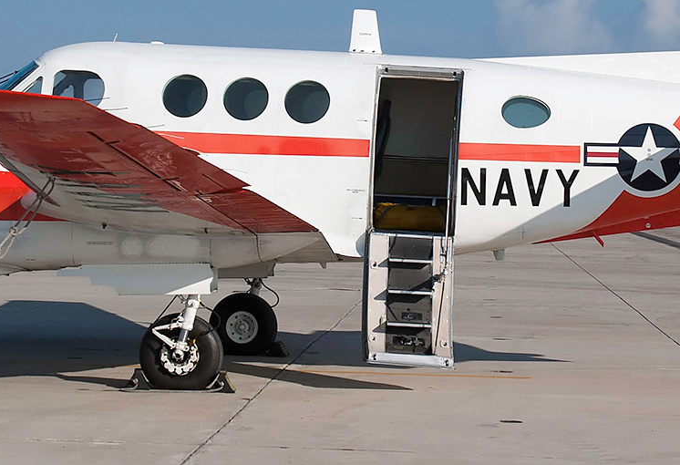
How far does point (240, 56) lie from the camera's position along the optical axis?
10767mm

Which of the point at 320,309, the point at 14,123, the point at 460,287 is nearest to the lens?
the point at 14,123

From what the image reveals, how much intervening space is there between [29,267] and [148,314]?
18.7 ft

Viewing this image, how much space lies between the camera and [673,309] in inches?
701

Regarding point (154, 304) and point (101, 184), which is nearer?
point (101, 184)

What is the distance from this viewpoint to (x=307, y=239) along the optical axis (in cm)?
1053

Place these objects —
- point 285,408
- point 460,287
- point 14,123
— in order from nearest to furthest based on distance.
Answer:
point 14,123 → point 285,408 → point 460,287

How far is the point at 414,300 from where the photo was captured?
9.85 metres

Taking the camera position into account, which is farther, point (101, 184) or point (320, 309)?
point (320, 309)

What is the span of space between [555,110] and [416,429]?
3.76m

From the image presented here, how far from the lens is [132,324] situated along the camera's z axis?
15.1 m

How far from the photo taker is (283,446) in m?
8.11

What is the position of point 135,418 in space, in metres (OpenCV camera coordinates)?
(-1.72, 1.55, 8.98)

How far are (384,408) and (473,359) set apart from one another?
3.01 metres

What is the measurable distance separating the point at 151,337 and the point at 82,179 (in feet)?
6.24

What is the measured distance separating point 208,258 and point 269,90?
1.80 m

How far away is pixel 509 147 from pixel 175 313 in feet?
12.3

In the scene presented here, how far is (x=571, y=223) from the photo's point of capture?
10709 millimetres

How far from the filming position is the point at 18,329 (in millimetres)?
14181

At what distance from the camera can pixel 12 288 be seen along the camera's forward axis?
1908 centimetres

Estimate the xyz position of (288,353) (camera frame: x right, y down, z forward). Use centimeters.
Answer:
(-61, 143, 1258)

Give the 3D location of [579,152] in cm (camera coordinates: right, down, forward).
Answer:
(247, -82, 1059)
